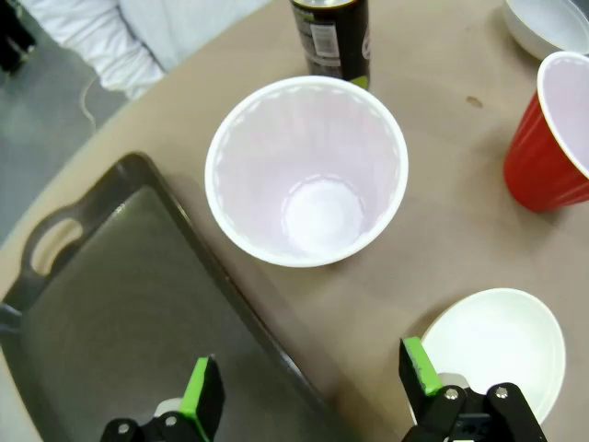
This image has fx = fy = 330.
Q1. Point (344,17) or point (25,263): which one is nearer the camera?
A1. Point (344,17).

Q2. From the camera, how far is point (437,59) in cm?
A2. 26.7 centimeters.

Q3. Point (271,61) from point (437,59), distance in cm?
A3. 15.9 centimeters.

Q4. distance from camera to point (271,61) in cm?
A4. 29.4 centimeters.

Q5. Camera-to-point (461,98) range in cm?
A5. 25.5 centimeters.

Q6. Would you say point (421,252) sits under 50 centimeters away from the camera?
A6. Yes.

